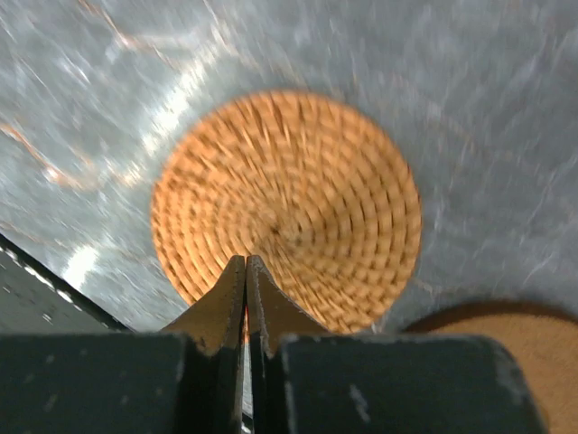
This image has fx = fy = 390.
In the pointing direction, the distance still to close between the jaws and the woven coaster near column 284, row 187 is 2.2 centimetres.
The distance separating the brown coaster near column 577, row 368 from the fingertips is 13.2 centimetres.
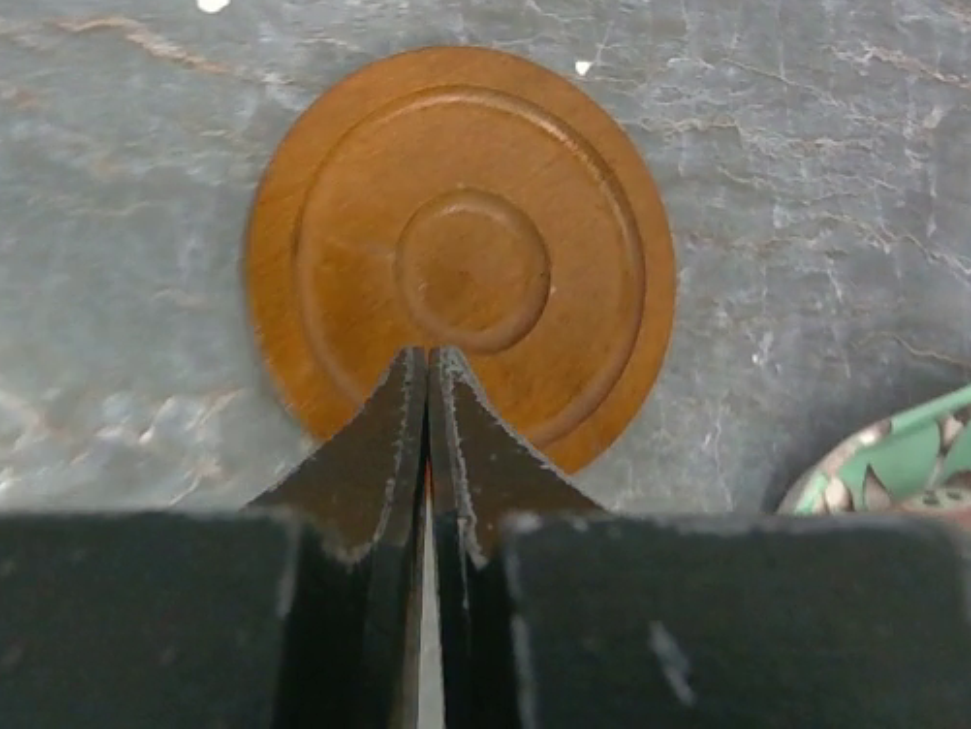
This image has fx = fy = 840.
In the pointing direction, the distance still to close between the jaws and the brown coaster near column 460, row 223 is 5.7 centimetres.
